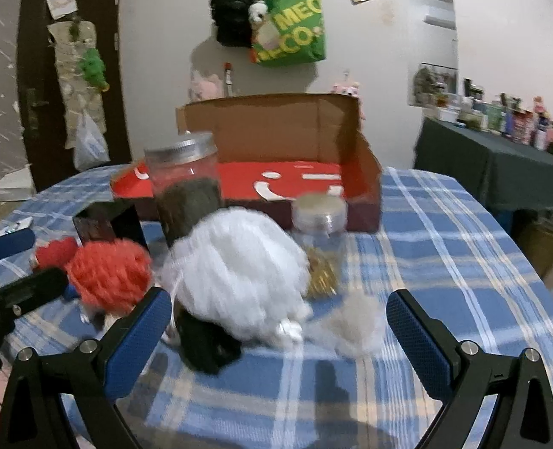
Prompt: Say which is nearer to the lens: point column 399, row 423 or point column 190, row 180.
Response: point column 399, row 423

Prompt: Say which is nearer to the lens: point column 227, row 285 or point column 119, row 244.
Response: point column 227, row 285

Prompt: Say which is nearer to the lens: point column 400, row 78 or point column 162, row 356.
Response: point column 162, row 356

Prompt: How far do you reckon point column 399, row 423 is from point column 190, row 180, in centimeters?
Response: 21.2 centimetres

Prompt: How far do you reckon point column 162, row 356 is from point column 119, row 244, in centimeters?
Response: 8.6 centimetres

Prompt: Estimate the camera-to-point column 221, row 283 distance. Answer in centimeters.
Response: 13.6 centimetres

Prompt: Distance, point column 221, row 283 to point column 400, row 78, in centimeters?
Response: 139.1 centimetres

